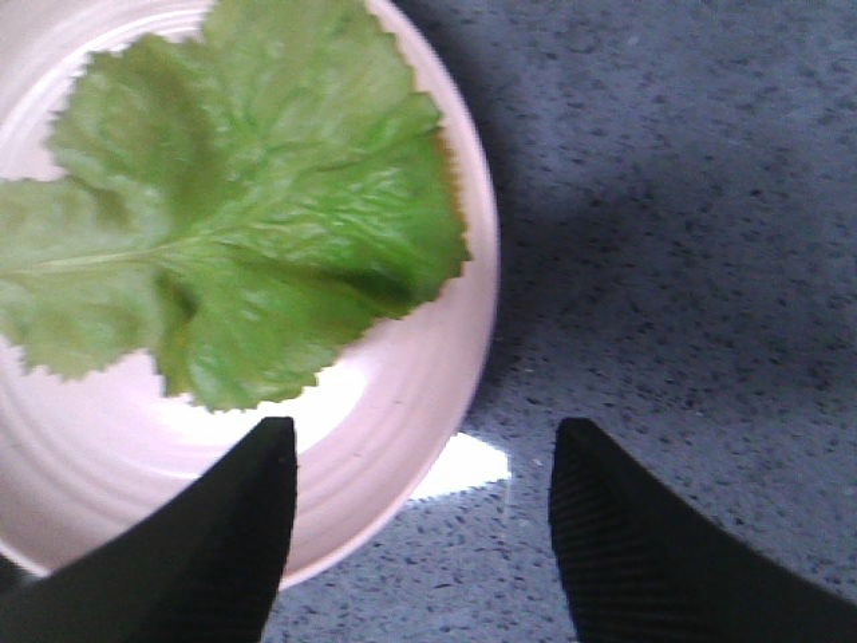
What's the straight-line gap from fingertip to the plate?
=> 146mm
